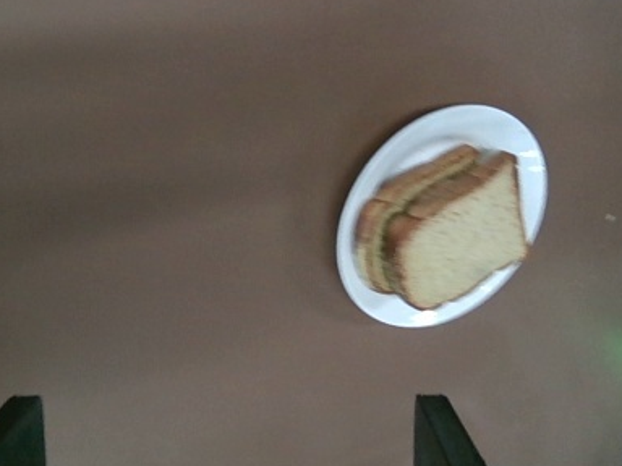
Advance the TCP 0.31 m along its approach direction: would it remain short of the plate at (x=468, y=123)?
Yes
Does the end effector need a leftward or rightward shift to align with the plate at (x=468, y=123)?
The answer is right.
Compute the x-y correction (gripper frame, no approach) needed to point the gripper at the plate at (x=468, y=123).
It's 0.185 m right and 0.069 m up.
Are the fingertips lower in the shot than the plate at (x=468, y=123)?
Yes.
